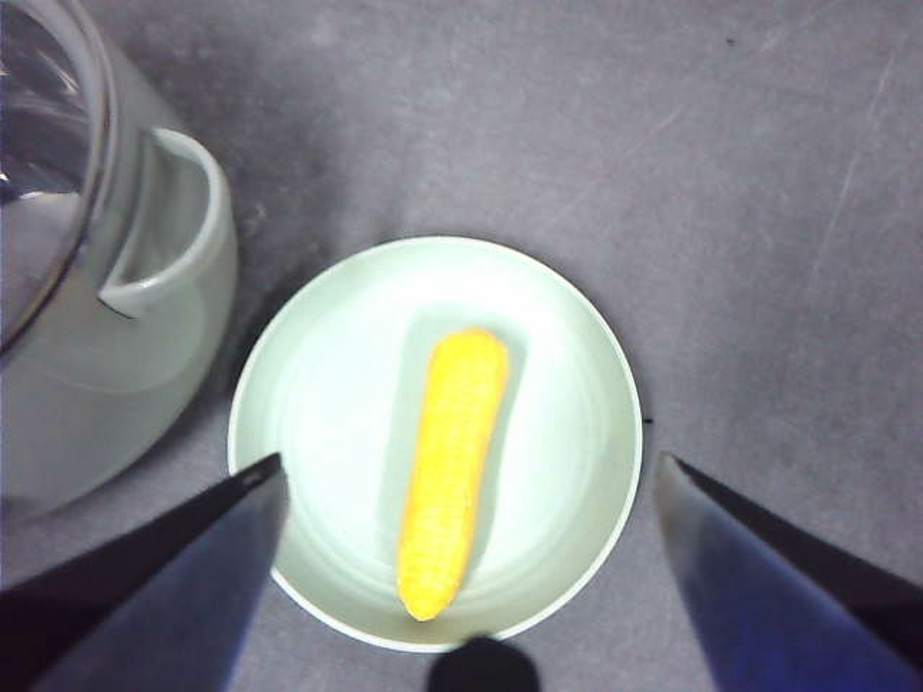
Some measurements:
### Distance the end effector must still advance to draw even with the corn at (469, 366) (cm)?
Something like 17.0 centimeters.

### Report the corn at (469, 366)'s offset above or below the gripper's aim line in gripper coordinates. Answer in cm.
Shift 5.0 centimeters down.

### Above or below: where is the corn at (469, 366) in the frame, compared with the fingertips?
In the frame, the corn at (469, 366) is above the fingertips.

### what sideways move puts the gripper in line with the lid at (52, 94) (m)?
About 0.216 meters left, I think.

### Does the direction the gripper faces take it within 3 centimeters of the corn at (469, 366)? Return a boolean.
false

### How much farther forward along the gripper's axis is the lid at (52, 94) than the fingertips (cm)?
24.4 centimeters.

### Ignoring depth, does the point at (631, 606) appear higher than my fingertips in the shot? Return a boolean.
False.

